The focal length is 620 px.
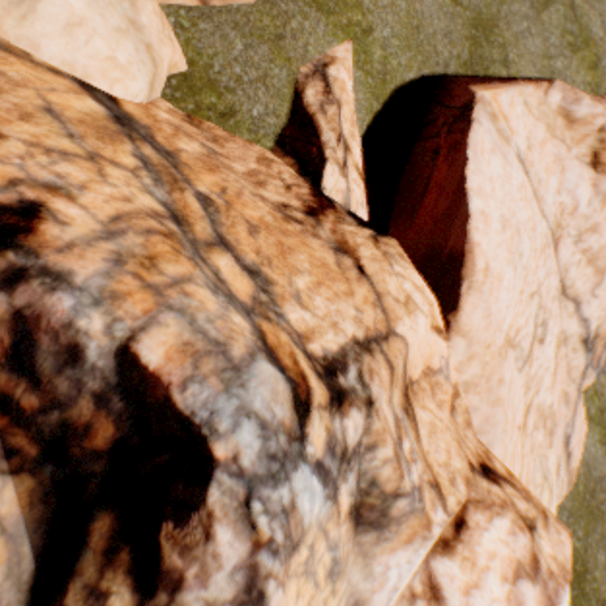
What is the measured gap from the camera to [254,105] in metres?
7.30

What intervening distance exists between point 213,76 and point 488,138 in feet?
13.8

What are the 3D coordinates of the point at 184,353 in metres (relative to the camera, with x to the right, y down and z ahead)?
(-0.63, 0.24, 3.34)

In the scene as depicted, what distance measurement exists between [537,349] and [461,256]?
141 inches

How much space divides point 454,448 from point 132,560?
3750 mm

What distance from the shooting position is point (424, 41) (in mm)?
9603

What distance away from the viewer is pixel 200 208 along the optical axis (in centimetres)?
463

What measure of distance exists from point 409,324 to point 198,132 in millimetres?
2965

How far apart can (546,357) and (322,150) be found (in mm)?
6419

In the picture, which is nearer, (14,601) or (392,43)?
(14,601)

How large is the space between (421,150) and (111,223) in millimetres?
6656

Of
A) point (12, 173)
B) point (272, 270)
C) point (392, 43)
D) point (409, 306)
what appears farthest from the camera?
point (392, 43)

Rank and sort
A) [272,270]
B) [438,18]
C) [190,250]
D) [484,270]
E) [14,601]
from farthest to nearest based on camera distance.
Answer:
[438,18] > [484,270] > [272,270] > [190,250] > [14,601]

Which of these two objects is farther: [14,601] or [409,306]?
[409,306]

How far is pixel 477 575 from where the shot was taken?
543cm

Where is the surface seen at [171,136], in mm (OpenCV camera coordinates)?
(-1230, -1565, 5549)

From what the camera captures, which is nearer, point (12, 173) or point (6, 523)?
point (6, 523)

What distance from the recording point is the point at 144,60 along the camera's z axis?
569cm

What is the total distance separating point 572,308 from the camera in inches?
484

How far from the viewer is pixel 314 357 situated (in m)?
4.48

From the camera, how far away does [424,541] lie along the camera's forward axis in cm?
466

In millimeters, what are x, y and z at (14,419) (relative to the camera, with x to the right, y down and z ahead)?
(-1501, 573, 3330)

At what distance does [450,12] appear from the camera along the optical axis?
32.9 feet
